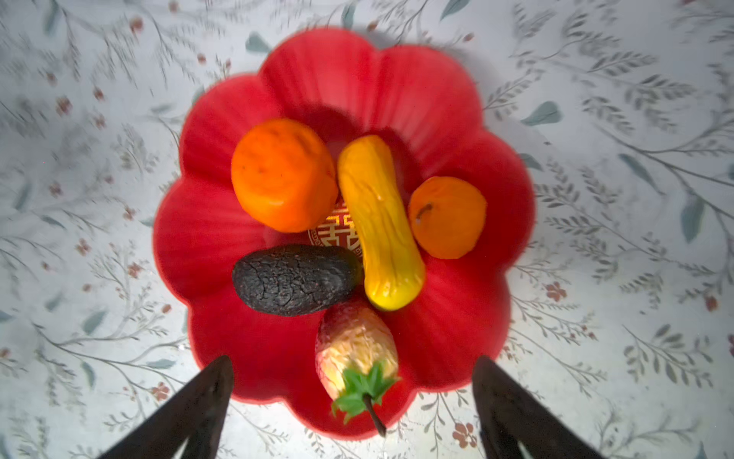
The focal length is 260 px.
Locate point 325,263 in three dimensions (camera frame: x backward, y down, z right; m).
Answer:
(-0.179, 0.026, -0.020)

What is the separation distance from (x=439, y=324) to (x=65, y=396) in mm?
338

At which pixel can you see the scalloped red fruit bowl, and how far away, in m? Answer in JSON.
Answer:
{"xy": [345, 79], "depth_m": 0.193}

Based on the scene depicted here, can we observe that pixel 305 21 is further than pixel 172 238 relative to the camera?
Yes

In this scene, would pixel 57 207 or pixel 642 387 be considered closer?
pixel 642 387

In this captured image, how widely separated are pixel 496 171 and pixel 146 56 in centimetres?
33.2

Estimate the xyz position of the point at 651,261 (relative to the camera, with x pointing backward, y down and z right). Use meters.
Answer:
(-0.195, 0.027, 0.227)

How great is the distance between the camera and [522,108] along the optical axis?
0.700 feet

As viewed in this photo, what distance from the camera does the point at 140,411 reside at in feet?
0.742

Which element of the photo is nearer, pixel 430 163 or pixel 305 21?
pixel 430 163

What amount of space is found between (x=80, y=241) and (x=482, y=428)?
346mm

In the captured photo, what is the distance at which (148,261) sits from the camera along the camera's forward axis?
0.236 m

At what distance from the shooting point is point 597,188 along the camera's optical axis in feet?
0.666

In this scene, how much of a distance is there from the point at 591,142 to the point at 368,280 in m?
0.207

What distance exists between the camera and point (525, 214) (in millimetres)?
160

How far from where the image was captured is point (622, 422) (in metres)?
0.189

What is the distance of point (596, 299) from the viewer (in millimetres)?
197

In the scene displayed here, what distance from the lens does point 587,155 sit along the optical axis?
0.206 meters
